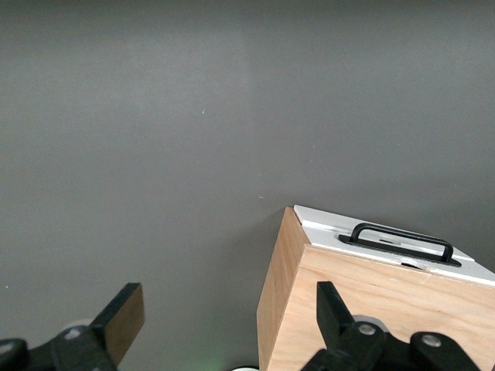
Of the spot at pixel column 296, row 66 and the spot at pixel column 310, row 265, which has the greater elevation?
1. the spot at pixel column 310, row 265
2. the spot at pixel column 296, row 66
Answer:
1
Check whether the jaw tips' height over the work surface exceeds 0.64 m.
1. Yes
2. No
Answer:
2
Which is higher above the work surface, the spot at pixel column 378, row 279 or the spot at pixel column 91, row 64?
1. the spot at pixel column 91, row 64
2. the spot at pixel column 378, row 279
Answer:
2
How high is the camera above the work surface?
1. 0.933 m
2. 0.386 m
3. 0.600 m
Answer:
3
